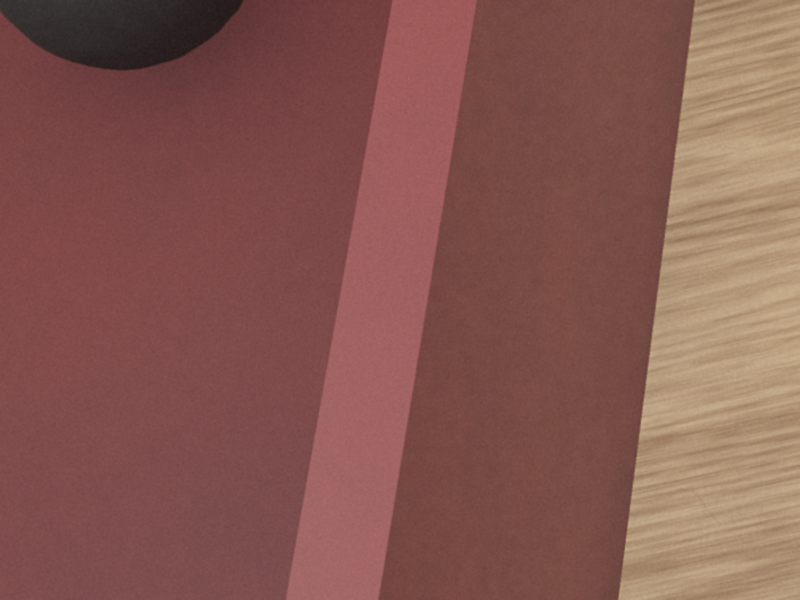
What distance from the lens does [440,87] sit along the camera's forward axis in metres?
0.316

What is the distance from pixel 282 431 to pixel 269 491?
0.045 ft

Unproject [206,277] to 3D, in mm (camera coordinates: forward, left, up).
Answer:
(505, 44, 5)

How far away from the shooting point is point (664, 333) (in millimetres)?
477

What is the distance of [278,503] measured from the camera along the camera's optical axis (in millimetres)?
481

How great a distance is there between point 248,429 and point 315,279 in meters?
0.037

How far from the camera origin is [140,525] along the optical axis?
19.16 inches

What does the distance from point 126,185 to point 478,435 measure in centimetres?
20.2

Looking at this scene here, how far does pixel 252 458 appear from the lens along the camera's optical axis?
19.14 inches

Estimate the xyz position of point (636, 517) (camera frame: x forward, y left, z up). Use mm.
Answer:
(463, -49, -45)

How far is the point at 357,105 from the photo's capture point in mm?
512

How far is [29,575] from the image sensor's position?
1.604 ft

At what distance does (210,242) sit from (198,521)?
66mm

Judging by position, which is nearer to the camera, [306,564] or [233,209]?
[306,564]

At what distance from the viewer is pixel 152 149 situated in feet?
1.708

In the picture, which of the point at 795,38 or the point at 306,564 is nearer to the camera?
the point at 306,564

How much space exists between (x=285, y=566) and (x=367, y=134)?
0.101 metres

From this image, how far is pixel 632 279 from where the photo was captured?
45.1 centimetres

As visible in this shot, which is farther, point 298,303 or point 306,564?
point 298,303

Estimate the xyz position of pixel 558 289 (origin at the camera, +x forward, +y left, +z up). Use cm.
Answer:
(38.5, -2.7, 0.2)

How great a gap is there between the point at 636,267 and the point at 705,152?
47mm
